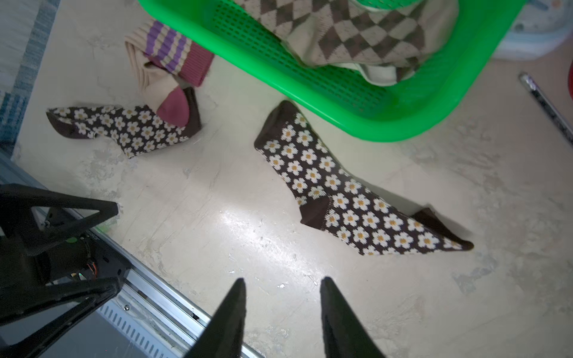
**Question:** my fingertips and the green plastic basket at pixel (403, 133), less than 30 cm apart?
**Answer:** yes

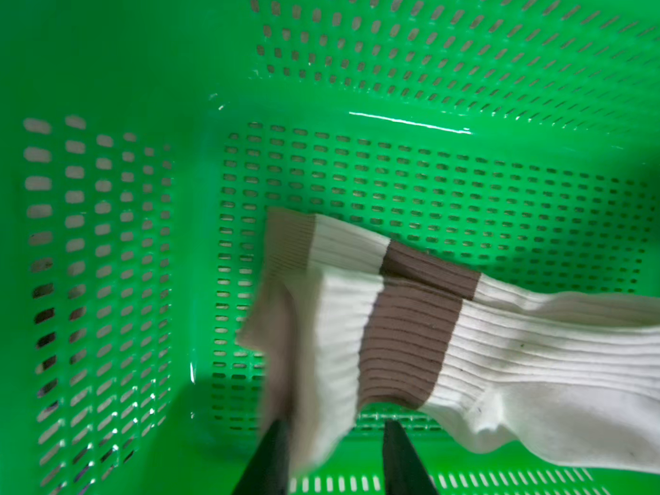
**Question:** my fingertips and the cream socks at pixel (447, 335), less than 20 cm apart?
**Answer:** yes

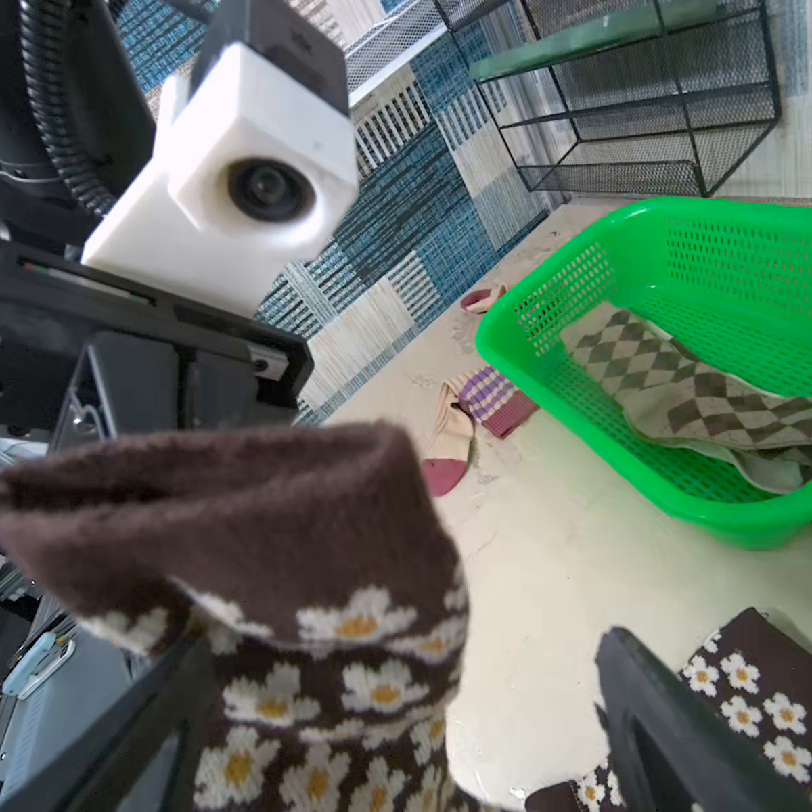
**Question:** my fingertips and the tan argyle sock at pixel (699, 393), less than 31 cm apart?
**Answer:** no

